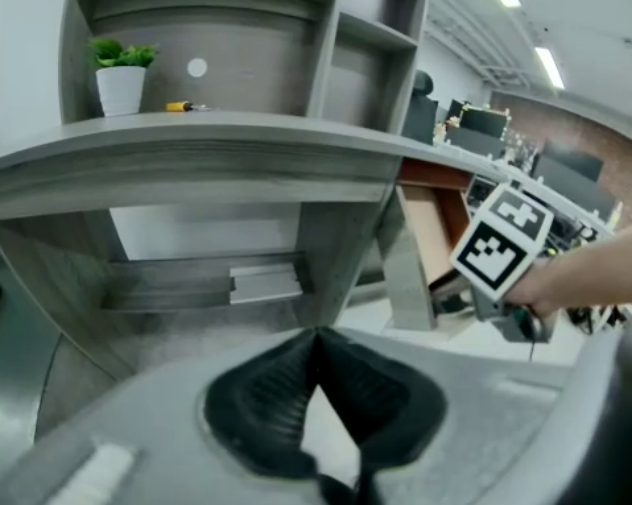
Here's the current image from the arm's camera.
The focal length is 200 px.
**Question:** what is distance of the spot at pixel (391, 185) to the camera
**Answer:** 249 millimetres

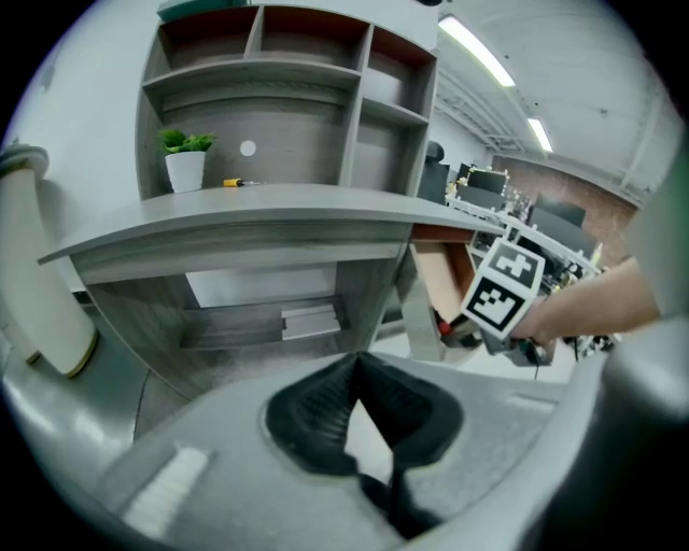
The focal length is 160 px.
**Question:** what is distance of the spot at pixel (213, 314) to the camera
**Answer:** 464 millimetres

